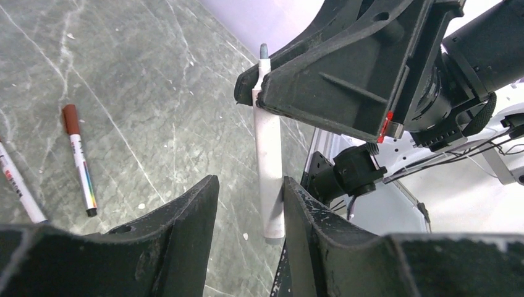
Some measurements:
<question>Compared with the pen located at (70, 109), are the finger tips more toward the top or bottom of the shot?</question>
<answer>Bottom.</answer>
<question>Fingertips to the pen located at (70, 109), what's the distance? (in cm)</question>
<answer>29.1 cm.</answer>
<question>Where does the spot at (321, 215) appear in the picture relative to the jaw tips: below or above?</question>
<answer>Below.</answer>
